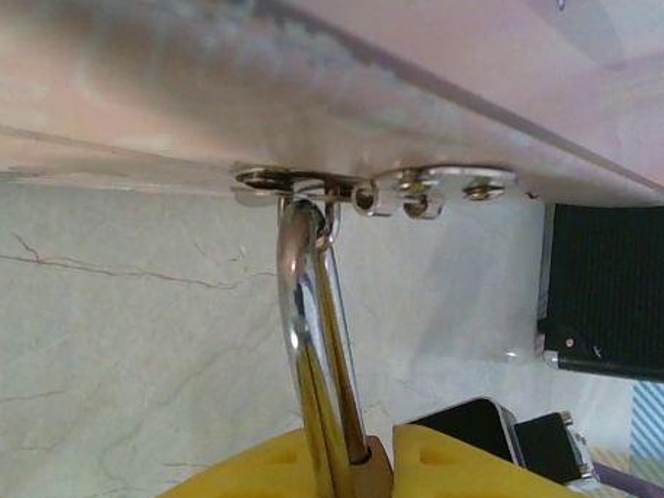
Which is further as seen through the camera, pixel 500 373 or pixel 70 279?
pixel 500 373

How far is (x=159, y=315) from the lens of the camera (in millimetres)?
146

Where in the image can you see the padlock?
(317, 330)

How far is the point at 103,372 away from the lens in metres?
0.133

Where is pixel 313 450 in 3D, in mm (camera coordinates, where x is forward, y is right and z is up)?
(72, -2, -25)

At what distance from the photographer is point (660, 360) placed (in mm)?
453

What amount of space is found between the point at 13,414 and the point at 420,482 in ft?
0.287

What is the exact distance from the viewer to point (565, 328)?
498 mm

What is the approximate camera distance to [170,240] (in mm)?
149

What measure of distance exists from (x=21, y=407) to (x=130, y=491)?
38mm

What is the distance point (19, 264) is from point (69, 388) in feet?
0.096

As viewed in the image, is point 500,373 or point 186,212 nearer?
point 186,212

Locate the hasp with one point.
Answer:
[368, 190]

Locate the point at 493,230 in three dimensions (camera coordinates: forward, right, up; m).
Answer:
(0.392, 0.112, 0.013)

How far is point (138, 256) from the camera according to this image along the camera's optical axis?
140 mm

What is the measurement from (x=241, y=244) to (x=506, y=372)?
0.325 meters

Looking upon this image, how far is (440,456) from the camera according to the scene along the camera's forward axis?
0.079m

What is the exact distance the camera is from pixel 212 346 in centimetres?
16.3

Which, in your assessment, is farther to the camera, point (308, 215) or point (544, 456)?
point (544, 456)
